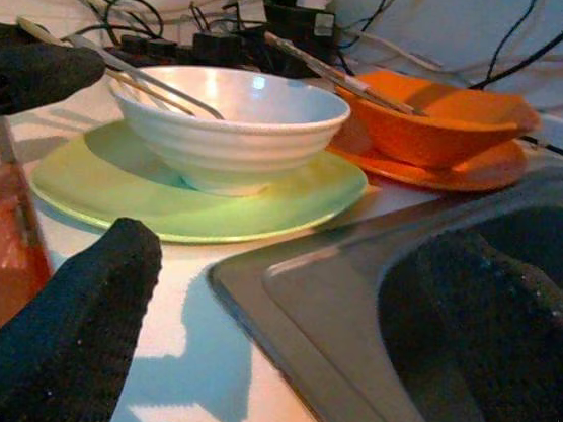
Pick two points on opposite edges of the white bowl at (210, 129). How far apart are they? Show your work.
True span ~ 12.3 cm
Endpoints: (126, 120), (327, 143)
Span in the image = sqrt((327 - 126)**2 + (143 - 120)**2) = 202 px
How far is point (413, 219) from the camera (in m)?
0.296
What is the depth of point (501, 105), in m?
0.403
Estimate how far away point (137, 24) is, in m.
0.717
